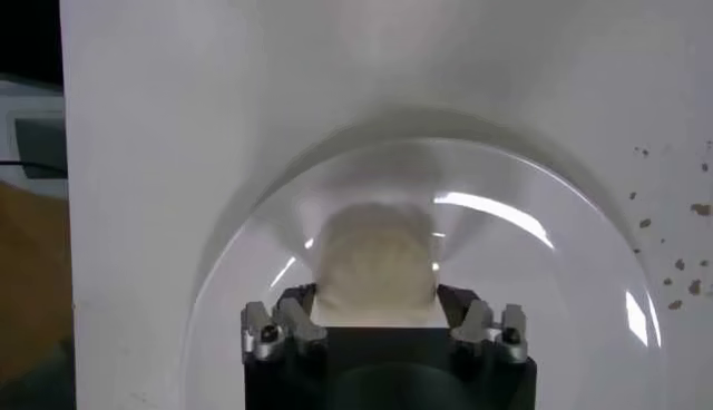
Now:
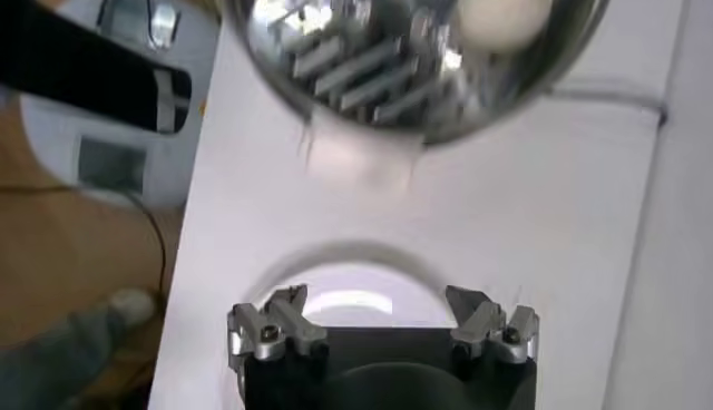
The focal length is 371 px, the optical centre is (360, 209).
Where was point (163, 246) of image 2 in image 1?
hidden
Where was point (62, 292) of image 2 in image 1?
[59, 315]
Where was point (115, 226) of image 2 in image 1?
hidden
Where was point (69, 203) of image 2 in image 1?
[41, 213]
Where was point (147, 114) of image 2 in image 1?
hidden
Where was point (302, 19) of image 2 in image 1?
out of view
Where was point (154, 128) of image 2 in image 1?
hidden
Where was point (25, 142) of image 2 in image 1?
out of view
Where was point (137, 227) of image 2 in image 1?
hidden
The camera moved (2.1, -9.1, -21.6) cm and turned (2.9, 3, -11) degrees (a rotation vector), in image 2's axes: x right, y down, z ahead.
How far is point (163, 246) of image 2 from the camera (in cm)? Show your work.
Match in image 1: hidden, so can't triangulate
Depth by eye ≈ 118.0 cm
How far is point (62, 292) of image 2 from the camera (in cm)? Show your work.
Match in image 1: (59, 315)
Lens distortion: small
Corrected for the turn = (59, 315) rotated by (-2.9, -3, 11) degrees = (4, 276)
Shift in x = 4 − 62 = -58 px
Pixels from centre = 4 − 360 = -356 px
Depth = (focal length × move right − pixels from centre × move ahead) / shift = (371 × 2.1 − (-356) × (-21.6)) / (-58) = (779.1 − 7689.6) / (-58) = -6910.5 / (-58) = 119.1 cm
